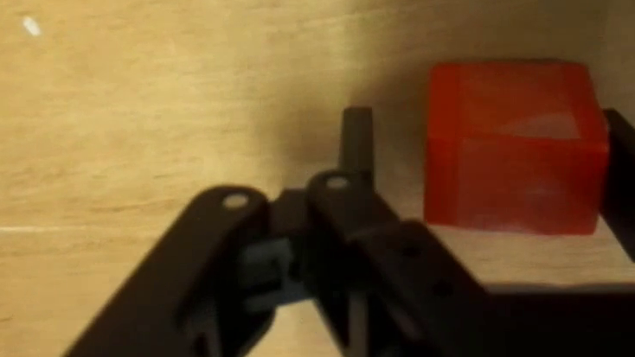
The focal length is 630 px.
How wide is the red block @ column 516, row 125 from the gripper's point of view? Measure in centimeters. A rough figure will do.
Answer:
4 cm
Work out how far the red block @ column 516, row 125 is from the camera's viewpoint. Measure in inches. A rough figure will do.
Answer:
6 in
